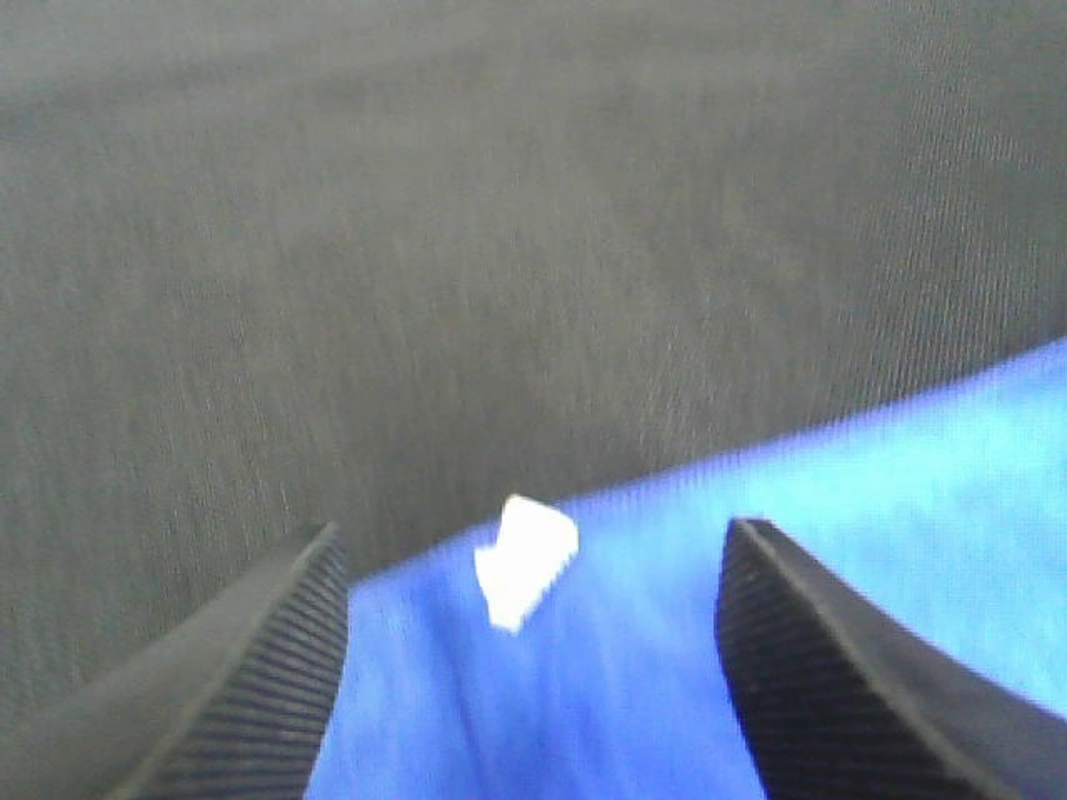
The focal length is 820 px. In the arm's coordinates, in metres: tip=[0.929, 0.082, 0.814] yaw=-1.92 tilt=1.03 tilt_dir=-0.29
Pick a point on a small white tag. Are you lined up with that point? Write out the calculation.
Small white tag: pixel (517, 567)
Going straight down, the gripper lands at: (554, 724)
Gap right in the image ≈ -0.009 m
Gap up in the image ≈ 0.036 m
Image right, in the arm's axes = (cos(yaw), sin(yaw)) = (cos(-1.92), sin(-1.92)) = (-0.342, -0.940)
Image up, in the arm's axes = (-sin(yaw), cos(yaw)) = (0.940, -0.342)
Move = gap right × image right + gap up × image up = -0.009 × (-0.342, -0.940) + 0.036 × (0.940, -0.342) = (0.037, -0.004) m
Goal = tip + move = (0.929, 0.082) + (0.037, -0.004) = (0.966, 0.078) m
Distance to move = √(0.037² + (-0.004)²) = 0.037 m
Lined up (within 0.02 m)? 0.037 ≥ 0.02, so no
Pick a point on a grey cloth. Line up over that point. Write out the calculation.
Grey cloth: pixel (379, 267)
Going straight down, the gripper lands at: (554, 724)
Gap right in the image ≈ -0.058 m
Gap up in the image ≈ 0.147 m
Image right, in the arm's axes = (cos(yaw), sin(yaw)) = (cos(-1.92), sin(-1.92)) = (-0.342, -0.940)
Image up, in the arm's axes = (-sin(yaw), cos(yaw)) = (0.940, -0.342)
Move = gap right × image right + gap up × image up = -0.058 × (-0.342, -0.940) + 0.147 × (0.940, -0.342) = (0.158, 0.004) m
Goal = tip + move = (0.929, 0.082) + (0.158, 0.004) = (1.087, 0.086) m
Distance to move = √(0.158² + 0.004²) = 0.158 m
Lined up before the move (within 0.02 m)? 0.158 ≥ 0.02, so no
